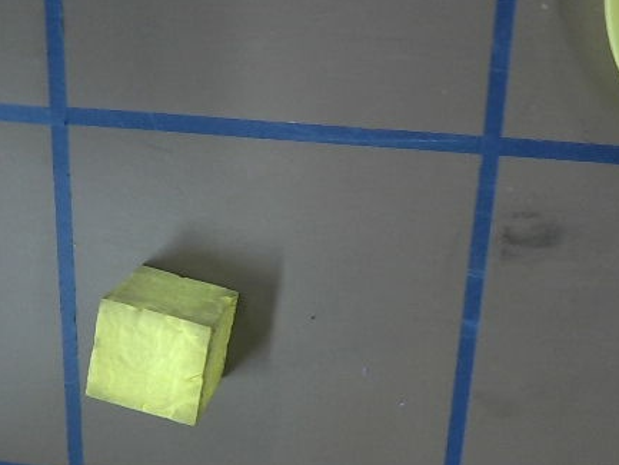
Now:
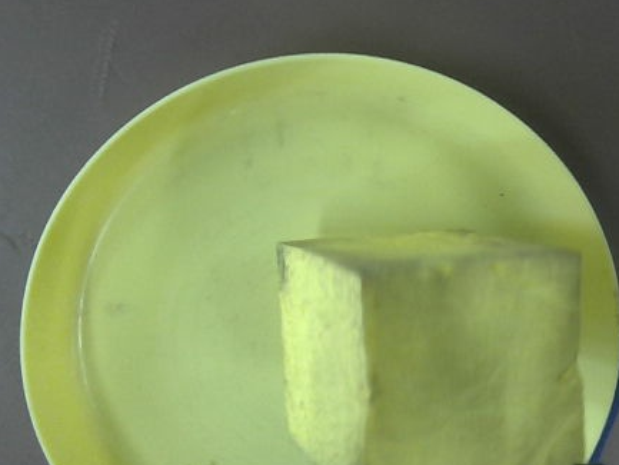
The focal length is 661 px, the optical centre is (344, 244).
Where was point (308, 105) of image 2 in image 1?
out of view
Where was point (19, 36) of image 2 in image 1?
out of view
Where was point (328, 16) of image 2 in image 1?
out of view
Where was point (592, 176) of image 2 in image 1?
out of view
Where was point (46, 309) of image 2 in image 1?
out of view
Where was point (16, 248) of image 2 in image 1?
out of view
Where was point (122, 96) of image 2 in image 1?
out of view
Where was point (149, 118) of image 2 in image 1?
out of view
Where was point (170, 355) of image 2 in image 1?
out of view
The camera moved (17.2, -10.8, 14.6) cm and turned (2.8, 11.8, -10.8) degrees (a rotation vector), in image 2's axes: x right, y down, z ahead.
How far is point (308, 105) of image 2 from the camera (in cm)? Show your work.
In image 1: out of view, so can't triangulate
Depth ≈ 20.0 cm
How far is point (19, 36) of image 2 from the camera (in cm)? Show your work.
In image 1: out of view, so can't triangulate
Depth ≈ 19.8 cm
